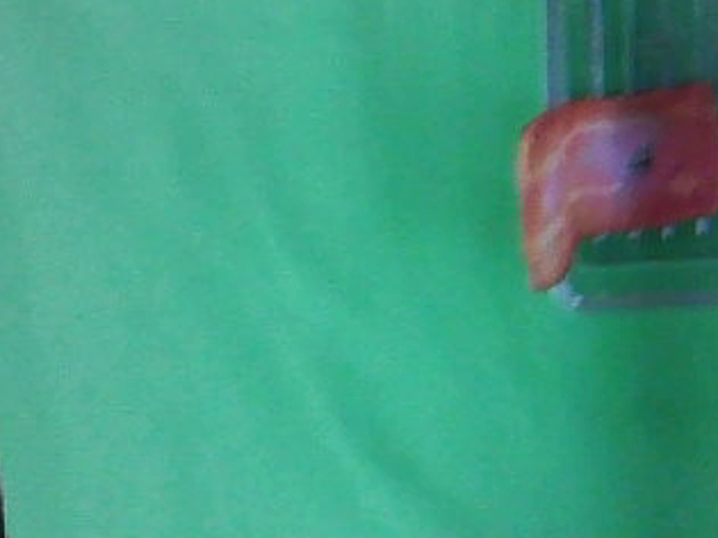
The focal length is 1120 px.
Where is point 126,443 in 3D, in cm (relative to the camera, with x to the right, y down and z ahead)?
(-7.7, 5.8, 39.0)

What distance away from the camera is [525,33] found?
0.357 metres

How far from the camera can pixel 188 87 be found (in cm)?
37.3

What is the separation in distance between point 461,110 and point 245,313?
9.8 cm

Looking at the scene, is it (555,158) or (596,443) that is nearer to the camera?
(555,158)

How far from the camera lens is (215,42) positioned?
1.216 ft

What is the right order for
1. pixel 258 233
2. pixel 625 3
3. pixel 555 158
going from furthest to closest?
1. pixel 258 233
2. pixel 625 3
3. pixel 555 158

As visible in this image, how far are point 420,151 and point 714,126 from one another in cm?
9.5

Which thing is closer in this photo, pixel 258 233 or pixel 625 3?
pixel 625 3

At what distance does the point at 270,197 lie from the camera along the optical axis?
1.227 feet

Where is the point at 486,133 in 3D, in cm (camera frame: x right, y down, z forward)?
(4.1, -4.4, 36.2)

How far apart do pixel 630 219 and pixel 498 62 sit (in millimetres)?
66

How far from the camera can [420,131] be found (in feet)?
1.197

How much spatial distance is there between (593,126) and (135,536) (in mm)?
204

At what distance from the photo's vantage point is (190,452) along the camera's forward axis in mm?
388

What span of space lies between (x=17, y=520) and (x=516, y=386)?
17.4 centimetres

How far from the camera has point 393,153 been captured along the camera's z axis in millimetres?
367

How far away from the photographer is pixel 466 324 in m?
0.370

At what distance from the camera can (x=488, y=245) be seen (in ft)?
1.201

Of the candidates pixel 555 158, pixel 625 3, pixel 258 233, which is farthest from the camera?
pixel 258 233

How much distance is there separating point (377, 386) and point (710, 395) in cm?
10.9

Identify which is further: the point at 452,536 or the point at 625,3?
the point at 452,536

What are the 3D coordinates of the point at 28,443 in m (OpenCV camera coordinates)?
(-0.110, 0.058, 0.395)
